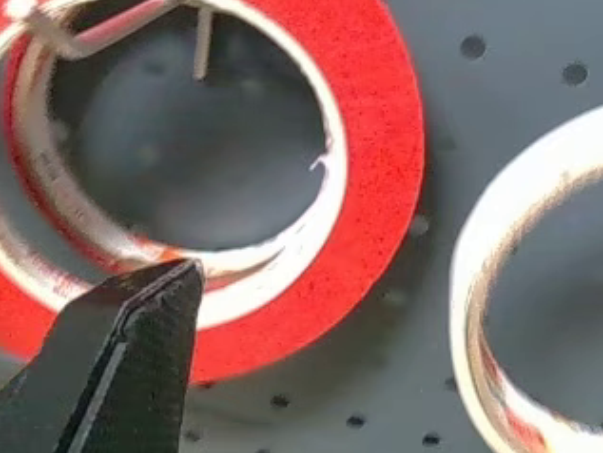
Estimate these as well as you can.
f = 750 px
The spot at pixel (124, 179) has a depth from the camera of 20.2 cm.
The spot at pixel (278, 172) appears at a camera distance of 19.4 cm.
Between the spot at pixel (61, 185) and the spot at pixel (278, 172), the distance is 5.7 cm.
